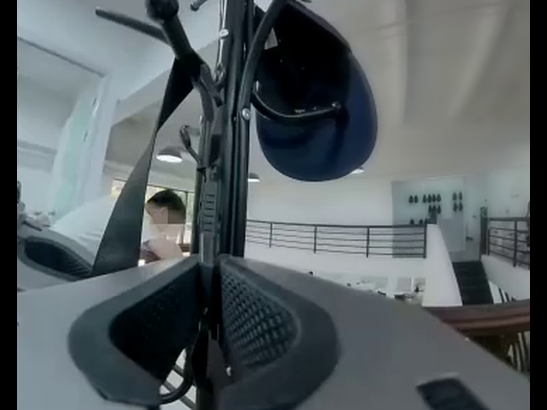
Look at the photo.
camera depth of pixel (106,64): 1.19m
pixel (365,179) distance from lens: 5.81m
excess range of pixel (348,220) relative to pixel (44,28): 5.28m
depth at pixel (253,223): 6.73m
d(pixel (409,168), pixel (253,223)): 4.54m
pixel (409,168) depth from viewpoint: 5.17m
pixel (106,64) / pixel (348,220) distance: 6.06m
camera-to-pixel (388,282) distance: 5.54m
